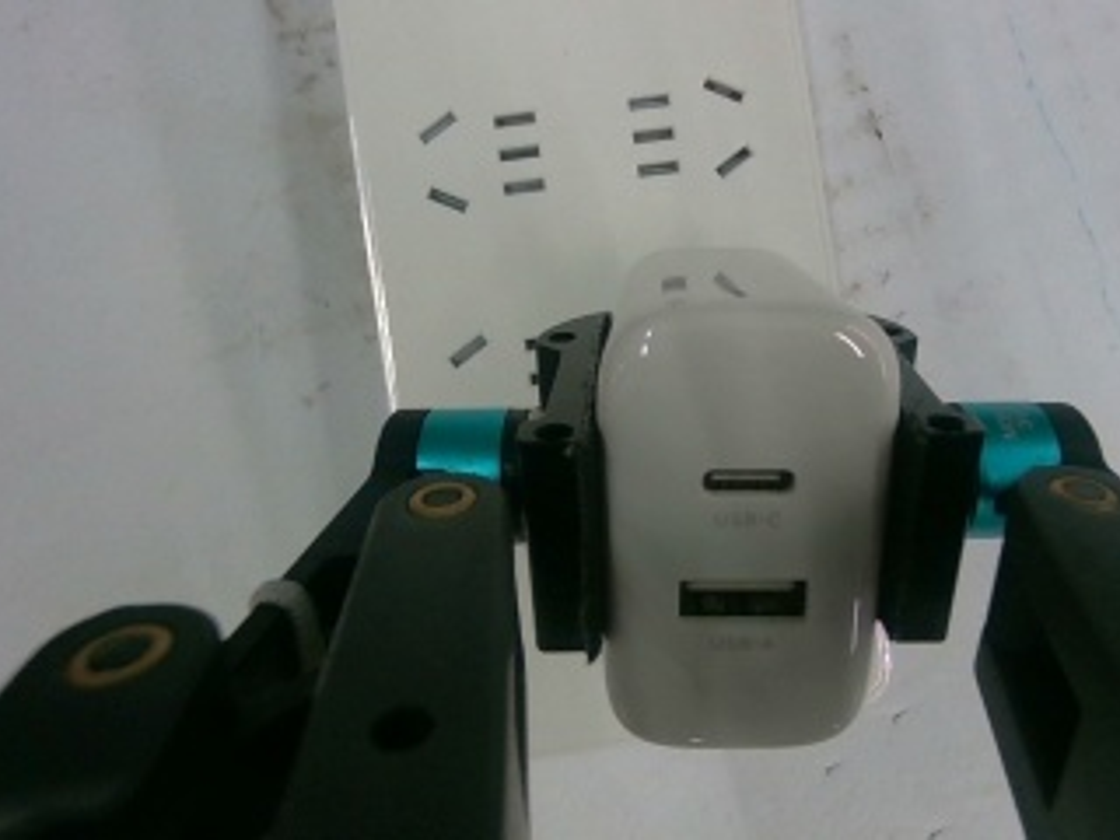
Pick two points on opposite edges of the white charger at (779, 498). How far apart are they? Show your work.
True size ≈ 3.0 cm
Opposite edges: (610, 498), (883, 498)
Size in pixels = 883 − 610 = 273 px
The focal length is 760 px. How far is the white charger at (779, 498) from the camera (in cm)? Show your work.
Distance = focal length × true size / size in pixels = 760 × 3.0 / 273 = 8.4 cm
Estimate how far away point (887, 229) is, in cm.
17.4
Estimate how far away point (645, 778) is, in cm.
17.0
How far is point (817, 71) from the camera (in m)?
0.173
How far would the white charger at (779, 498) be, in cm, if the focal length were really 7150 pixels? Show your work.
Distance = focal length × true size / size in pixels = 7150 × 3.0 / 273 = 78.6 cm
